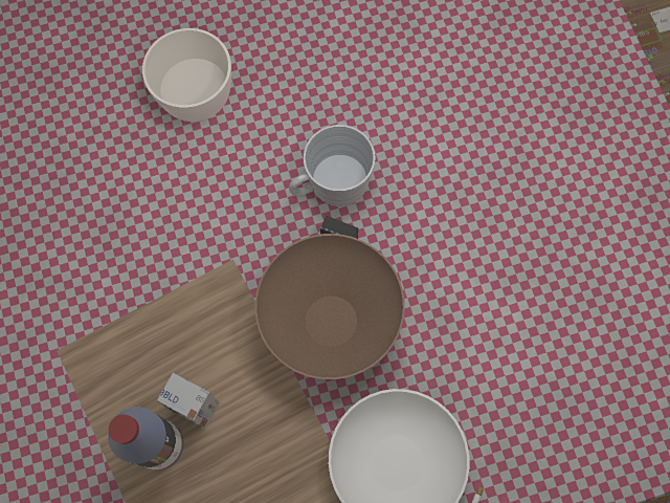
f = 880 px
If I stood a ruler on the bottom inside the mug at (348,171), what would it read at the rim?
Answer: About 7.5cm
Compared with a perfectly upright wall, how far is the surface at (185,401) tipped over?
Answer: About 90°
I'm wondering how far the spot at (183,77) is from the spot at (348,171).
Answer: About 27.7cm
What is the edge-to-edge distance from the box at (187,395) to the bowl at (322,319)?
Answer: About 8.6cm
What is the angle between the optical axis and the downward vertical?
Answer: About 17°
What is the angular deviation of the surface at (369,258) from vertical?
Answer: About 23°
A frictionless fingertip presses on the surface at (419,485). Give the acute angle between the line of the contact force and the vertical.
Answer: About 8°
